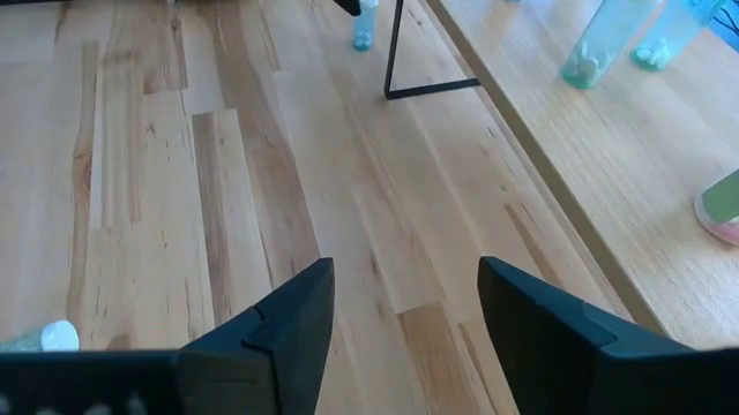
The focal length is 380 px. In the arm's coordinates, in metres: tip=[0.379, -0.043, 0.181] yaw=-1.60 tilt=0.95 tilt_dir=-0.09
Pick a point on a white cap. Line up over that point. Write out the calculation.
White cap: pixel (60, 339)
Going straight down, the gripper lands at: (370, 381)
Offset right in the image ≈ -0.206 m
Offset up in the image ≈ 0.017 m
Image right, in the arm's axes = (cos(yaw), sin(yaw)) = (cos(-1.60), sin(-1.60)) = (-0.029, -1.000)
Image up, in the arm's axes = (-sin(yaw), cos(yaw)) = (1.000, -0.029)
Move = offset right × image right + offset up × image up = -0.206 × (-0.029, -1.000) + 0.017 × (1.000, -0.029) = (0.023, 0.206) m
Target = tip + move = (0.379, -0.043) + (0.023, 0.206) = (0.402, 0.163) m
Distance to move = √(0.023² + 0.206²) = 0.207 m
Lined up before moving (within 0.02 m)? 0.207 ≥ 0.02, so no
